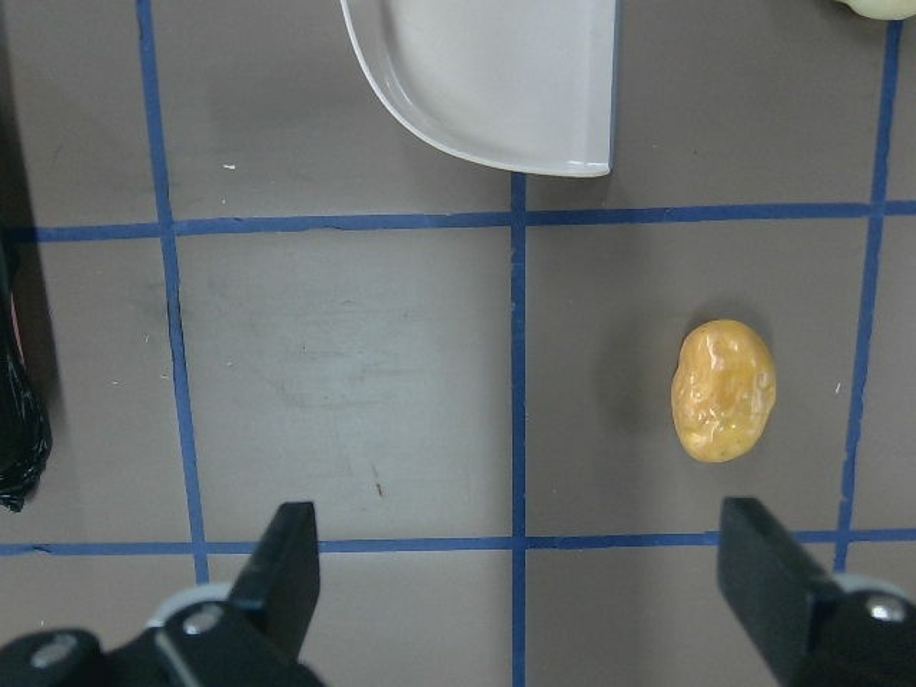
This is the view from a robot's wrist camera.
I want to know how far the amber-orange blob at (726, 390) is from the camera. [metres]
About 0.422m.

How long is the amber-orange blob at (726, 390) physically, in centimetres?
About 9.2cm.

